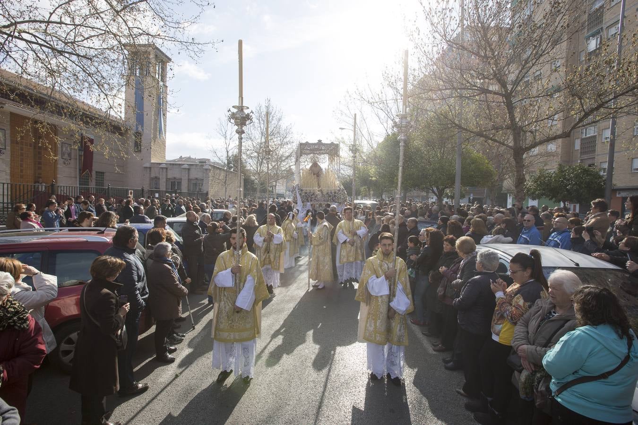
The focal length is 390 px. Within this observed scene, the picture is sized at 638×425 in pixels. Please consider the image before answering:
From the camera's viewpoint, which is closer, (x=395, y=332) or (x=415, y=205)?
(x=395, y=332)

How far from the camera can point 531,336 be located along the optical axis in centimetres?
301

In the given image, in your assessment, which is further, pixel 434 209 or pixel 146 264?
pixel 434 209

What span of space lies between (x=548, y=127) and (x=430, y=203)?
1243 centimetres

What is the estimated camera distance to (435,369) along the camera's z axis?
16.2 ft

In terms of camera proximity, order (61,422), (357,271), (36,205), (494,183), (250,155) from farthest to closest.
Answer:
(250,155)
(494,183)
(36,205)
(357,271)
(61,422)

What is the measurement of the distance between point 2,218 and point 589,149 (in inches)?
1388

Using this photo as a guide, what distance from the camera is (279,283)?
963cm

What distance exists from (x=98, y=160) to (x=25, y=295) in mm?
24781

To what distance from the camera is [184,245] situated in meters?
8.24

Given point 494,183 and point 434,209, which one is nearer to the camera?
point 434,209

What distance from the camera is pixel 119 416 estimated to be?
375 cm

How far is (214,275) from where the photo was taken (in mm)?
4684

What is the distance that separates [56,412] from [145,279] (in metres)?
1.46

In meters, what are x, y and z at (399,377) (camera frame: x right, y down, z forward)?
(0.95, 1.94, 4.55)

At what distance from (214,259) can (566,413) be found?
6.92m

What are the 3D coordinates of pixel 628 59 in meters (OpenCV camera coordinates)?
(7.75, -3.83, 9.70)

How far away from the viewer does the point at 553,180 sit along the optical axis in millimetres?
19719

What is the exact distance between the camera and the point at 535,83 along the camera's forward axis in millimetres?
12273

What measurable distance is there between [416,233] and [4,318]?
21.5ft

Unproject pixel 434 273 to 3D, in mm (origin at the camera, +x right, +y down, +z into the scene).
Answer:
(1683, 895, 5660)

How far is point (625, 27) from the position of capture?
65.1ft

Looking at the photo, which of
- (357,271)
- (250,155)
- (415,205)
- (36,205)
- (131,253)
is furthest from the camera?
(250,155)
